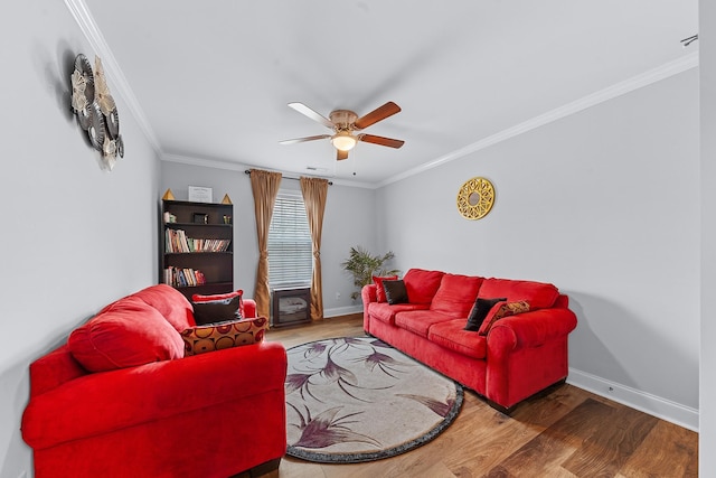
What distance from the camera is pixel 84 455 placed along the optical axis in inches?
47.4

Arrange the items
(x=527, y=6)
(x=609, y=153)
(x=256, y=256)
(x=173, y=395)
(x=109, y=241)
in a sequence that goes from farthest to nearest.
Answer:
(x=256, y=256) → (x=609, y=153) → (x=109, y=241) → (x=527, y=6) → (x=173, y=395)

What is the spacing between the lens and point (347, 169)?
4816 millimetres

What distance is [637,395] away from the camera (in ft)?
7.54

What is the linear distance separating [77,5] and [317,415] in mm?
3023

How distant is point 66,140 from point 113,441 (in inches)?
58.6

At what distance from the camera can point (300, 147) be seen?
376 cm

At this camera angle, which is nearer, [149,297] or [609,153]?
[149,297]

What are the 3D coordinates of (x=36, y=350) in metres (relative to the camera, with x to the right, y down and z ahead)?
(-1.41, 0.49, 1.23)

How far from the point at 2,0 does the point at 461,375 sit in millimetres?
3489

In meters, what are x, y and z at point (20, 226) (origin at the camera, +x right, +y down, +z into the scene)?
(-1.36, -0.05, 1.13)

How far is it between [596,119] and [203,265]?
195 inches

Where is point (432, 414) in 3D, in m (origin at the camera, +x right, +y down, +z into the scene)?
(0.58, 1.38, 2.19)

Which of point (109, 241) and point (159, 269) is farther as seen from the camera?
point (159, 269)

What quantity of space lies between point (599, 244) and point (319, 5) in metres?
2.97

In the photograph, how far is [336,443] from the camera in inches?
74.0

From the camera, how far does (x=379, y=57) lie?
203cm

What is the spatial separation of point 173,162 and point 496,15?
4.30 metres

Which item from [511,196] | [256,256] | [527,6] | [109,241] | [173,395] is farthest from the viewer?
[256,256]

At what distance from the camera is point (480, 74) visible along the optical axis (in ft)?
7.35

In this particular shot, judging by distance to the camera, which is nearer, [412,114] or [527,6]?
[527,6]

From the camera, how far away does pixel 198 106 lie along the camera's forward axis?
271cm

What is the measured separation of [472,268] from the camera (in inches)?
151
